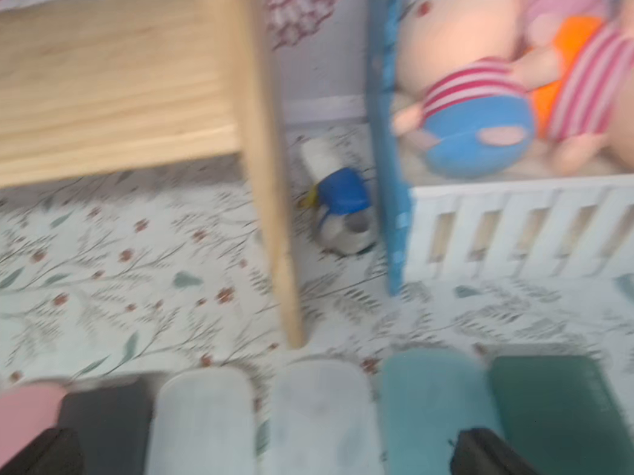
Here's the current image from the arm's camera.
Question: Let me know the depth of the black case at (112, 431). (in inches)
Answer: 11.3

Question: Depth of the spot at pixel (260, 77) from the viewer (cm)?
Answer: 17.8

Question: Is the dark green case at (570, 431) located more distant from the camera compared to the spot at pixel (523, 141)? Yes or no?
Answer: No

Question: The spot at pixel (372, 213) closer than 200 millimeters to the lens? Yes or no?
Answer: No

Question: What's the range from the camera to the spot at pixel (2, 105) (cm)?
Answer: 20.8

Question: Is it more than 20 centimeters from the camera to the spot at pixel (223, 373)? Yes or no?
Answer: Yes

